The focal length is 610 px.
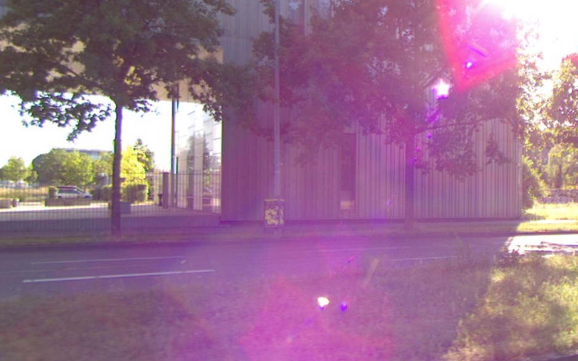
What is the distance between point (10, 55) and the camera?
57.3ft

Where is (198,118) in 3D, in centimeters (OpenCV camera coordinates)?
(-409, -280, 2980)

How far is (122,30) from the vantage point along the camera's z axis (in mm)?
15710

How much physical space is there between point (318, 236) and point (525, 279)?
466 inches

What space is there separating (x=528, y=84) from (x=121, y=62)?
43.9ft

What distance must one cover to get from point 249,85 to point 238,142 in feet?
26.8

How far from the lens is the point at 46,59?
57.3ft

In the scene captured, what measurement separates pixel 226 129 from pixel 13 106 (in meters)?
10.8

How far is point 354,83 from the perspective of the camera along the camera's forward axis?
19.6m

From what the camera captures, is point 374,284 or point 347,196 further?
point 347,196

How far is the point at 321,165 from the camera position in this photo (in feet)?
91.9

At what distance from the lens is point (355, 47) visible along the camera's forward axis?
62.3 ft

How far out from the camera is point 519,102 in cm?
2106

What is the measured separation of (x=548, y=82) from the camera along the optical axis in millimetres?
24898

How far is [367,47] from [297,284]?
1288 centimetres

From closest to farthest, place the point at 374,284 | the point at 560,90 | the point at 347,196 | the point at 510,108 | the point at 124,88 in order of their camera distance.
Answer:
the point at 374,284, the point at 124,88, the point at 510,108, the point at 560,90, the point at 347,196

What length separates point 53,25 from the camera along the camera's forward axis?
57.6 feet

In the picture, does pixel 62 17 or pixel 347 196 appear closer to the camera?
pixel 62 17

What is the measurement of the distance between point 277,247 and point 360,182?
46.7 feet

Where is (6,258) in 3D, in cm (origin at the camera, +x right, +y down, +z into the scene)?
(-548, 149, 1333)

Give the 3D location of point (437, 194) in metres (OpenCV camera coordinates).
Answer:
(7.47, 0.66, 30.14)

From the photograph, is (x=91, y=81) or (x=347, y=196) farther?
(x=347, y=196)

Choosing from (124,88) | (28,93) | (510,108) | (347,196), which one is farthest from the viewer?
(347,196)
